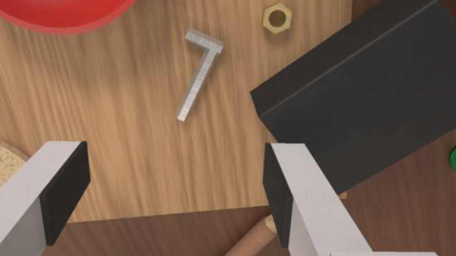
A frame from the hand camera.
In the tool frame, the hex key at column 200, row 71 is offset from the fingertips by 1.0 centimeters right, 3.0 centimeters up and 3.7 centimeters forward.
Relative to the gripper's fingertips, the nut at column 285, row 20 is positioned 5.0 centimeters right, 5.6 centimeters up and 3.6 centimeters forward.
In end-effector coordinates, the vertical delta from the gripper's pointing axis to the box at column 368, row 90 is 2.9 centimeters up.
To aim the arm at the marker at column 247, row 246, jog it 3.7 centimeters right and 7.8 centimeters down.
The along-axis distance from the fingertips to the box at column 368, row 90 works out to 0.9 centimeters.
